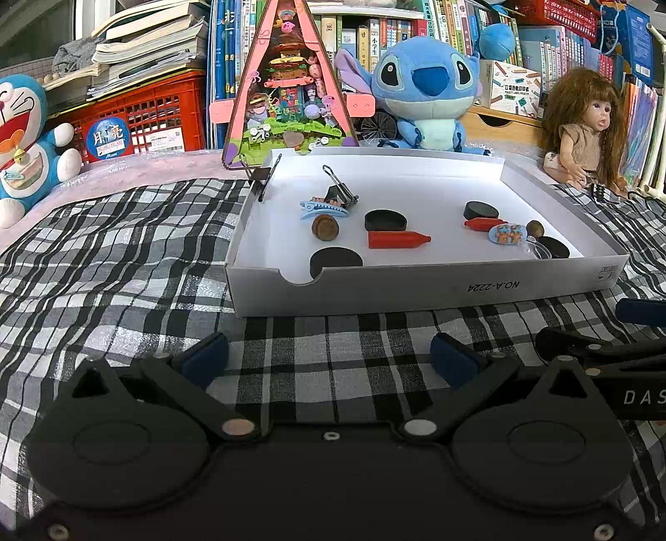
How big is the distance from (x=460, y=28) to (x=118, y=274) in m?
0.642

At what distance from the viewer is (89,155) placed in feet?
1.389

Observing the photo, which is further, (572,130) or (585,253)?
(572,130)

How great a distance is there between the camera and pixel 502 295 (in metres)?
0.168

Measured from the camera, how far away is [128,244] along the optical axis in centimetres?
22.4

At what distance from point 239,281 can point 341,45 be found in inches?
19.20

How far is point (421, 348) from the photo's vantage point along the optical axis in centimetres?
14.9

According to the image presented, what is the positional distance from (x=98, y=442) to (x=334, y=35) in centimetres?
55.3

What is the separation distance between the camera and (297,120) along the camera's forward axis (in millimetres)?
373

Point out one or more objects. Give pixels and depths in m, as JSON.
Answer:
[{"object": "white tray", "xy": [416, 286], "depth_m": 0.158}]

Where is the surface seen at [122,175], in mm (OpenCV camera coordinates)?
(-298, -125, 359)

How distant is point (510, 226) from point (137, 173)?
1.508ft

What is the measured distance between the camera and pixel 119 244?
8.71 inches

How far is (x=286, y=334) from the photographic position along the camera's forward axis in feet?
0.519

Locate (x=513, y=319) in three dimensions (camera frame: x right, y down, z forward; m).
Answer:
(0.111, 0.035, 0.165)

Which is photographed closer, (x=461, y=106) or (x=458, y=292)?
(x=458, y=292)

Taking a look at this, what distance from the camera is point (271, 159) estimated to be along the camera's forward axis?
0.325 m

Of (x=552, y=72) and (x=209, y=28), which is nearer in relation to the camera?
(x=209, y=28)
